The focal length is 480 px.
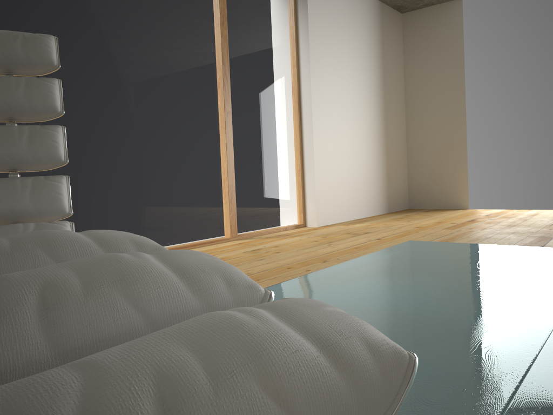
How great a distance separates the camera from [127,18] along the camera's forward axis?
304 centimetres

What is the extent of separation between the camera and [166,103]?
10.7ft

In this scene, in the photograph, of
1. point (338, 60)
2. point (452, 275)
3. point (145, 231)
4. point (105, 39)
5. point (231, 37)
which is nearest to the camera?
point (452, 275)

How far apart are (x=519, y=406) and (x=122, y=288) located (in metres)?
0.92

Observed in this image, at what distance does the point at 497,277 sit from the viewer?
2105 mm

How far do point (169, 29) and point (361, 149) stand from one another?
2.53 metres

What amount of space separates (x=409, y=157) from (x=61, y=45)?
4.43m

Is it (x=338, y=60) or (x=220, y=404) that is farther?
(x=338, y=60)

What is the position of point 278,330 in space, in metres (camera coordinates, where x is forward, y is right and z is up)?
(0.31, 0.00, -0.09)

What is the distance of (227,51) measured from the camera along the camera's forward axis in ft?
12.2

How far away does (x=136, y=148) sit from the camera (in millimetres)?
3082

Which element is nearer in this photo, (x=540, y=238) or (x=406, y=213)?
(x=540, y=238)

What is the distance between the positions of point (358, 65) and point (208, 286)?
16.3ft

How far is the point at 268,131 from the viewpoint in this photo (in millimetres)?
4129

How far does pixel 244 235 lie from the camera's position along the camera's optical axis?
3841mm

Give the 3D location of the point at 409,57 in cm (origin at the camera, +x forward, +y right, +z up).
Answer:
(597, 165, 169)

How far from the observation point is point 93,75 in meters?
2.85

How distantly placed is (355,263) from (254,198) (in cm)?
157

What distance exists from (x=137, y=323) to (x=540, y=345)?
127 cm

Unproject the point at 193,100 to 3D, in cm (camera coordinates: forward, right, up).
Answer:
(347, -60, 67)

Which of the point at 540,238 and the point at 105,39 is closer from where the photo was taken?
the point at 105,39

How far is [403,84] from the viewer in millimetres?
5993

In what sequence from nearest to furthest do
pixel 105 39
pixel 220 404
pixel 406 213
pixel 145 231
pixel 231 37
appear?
pixel 220 404, pixel 105 39, pixel 145 231, pixel 231 37, pixel 406 213
